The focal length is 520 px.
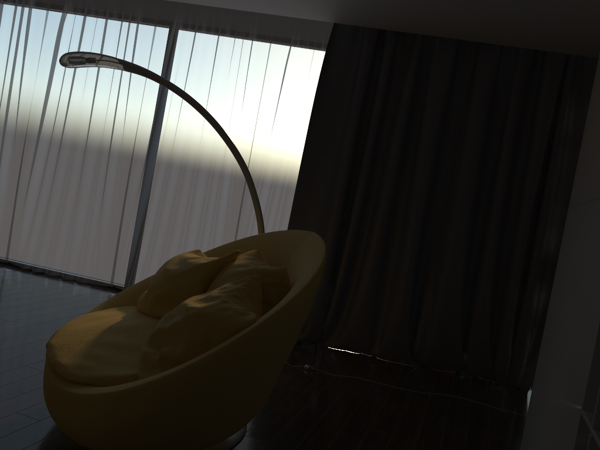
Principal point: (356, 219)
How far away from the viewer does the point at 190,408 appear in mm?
1788

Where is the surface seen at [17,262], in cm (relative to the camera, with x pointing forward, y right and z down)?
(485, -319, 40)

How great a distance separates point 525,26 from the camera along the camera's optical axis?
10.8ft

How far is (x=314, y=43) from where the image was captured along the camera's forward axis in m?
4.45

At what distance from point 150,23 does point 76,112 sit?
42.4 inches

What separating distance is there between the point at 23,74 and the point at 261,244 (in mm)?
3487

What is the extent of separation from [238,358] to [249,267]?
2.16 ft

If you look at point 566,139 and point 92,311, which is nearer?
point 92,311

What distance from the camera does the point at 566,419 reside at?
6.18 feet

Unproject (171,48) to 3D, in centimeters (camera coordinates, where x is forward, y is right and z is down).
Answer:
(456, -163, -152)

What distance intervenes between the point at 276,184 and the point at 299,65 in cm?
105

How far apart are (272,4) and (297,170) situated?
1.34 meters

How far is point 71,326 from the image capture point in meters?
2.40

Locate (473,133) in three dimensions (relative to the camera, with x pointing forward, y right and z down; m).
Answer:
(3.82, 0.86, -0.64)

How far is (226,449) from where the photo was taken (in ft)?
7.55

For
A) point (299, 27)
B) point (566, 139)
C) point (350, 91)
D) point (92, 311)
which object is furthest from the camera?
point (299, 27)

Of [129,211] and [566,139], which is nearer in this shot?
[566,139]

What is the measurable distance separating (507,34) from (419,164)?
1.08 m

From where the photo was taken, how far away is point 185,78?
4639 millimetres

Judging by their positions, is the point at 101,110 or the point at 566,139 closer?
the point at 566,139

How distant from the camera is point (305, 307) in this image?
81.8 inches

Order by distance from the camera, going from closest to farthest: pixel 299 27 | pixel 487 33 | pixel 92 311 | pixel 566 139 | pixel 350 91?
pixel 92 311, pixel 487 33, pixel 566 139, pixel 350 91, pixel 299 27

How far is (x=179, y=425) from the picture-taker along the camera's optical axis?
71.1 inches
